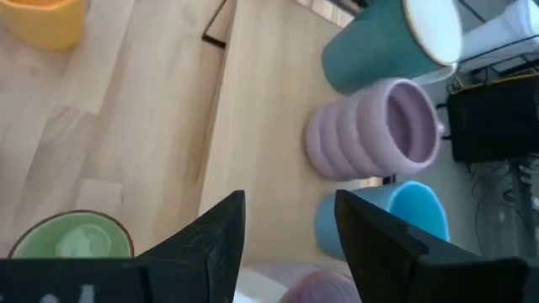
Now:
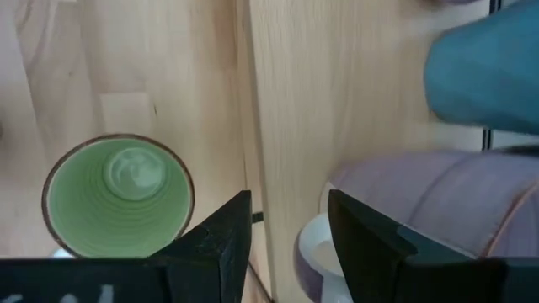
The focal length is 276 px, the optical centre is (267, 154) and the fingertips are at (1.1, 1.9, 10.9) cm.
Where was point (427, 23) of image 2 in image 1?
[318, 186]
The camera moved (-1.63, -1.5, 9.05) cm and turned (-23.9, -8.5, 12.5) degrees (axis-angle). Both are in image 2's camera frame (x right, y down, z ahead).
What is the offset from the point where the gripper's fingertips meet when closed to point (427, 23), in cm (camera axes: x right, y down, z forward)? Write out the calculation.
Match in image 1: (318, 186)
Lens distortion: small
Corrected for the turn = (318, 186) rotated by (23.9, 8.5, -12.5) degrees = (359, 50)
Parallax in x = 359 - 427 = -68 px
Pixels from centre = 359 - 267 = 92 px
Depth = (focal length × move right - pixels from centre × move ahead) / parallax = (276 × (-1.63) - 92 × 9.05) / (-68) = (-449.88 - 832.6) / (-68) = -1282.48 / (-68) = 18.9 cm
Right of the camera ≈ 11.1 cm
Down from the camera ≈ -9.1 cm
From the fingertips = (right, down, depth) - fingertips = (11.1, -9.1, 18.9) - (1.1, 1.9, 10.9) = (10.0, -11.0, 8.0) cm
Between the fingers? no
